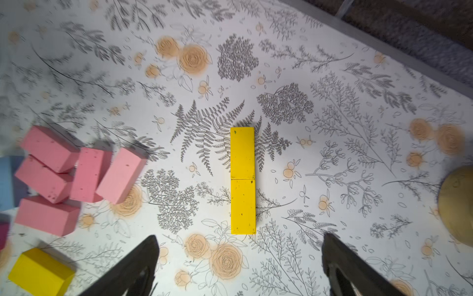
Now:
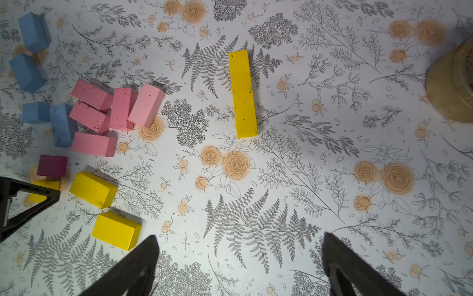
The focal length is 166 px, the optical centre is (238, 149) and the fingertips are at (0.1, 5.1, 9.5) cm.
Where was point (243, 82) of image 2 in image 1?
[245, 167]
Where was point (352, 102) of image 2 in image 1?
[361, 205]
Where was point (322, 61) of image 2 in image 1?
[336, 151]
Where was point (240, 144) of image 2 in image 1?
[233, 237]
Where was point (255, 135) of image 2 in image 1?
[251, 232]
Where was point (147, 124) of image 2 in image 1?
[121, 200]
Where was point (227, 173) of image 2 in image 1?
[215, 270]
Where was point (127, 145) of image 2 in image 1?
[93, 219]
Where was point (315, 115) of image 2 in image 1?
[321, 214]
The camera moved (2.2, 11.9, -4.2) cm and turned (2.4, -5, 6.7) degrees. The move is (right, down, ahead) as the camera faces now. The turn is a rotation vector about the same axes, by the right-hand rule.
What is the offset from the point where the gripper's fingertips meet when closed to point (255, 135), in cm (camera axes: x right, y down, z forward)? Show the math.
Same point in image 1: (251, 232)
Lens distortion: small
Corrected for the turn = (251, 232) rotated by (-2.4, 5, -6.7) degrees = (277, 239)
Parallax in y = 239 - 135 = 104 px
Pixels from centre = 239 - 149 = 90 px
Depth = (focal length · move down - pixels from centre · move ahead) / parallax = (166 · 11.9 - 90 · (-4.2)) / 104 = (1975.4 - (-378)) / 104 = 2353.4 / 104 = 22.6 cm
Right of the camera = (x - centre x) · depth / focal length = (255 - 238) · 22.6 / 166 = 2.3 cm
Down from the camera = (y - centre y) · depth / focal length = (135 - 149) · 22.6 / 166 = -1.9 cm
Offset = (right, down, depth) - fingertips = (2.3, -1.9, 22.6) - (0.1, 5.1, 9.5) = (2.2, -7.0, 13.1) cm
Between the fingers? no
